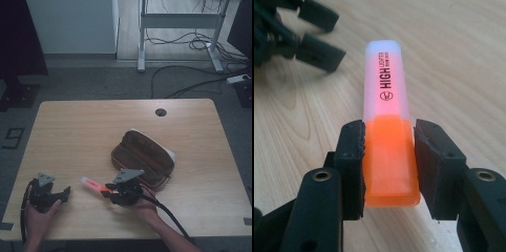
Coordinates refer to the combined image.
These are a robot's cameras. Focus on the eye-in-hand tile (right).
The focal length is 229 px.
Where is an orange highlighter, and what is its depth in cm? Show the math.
Position in the image: (386, 130)
Endpoints: (365, 125), (410, 122)
Apparent span = √((410 - 365)² + (125 - 122)²) = 45 px
Physical span ≈ 2.0 cm
Depth = focal length × physical span / apparent span = 229 × 2.0 / 45 = 10.2 cm
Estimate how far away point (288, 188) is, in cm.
15.1
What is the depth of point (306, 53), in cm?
19.4
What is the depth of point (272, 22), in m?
0.173
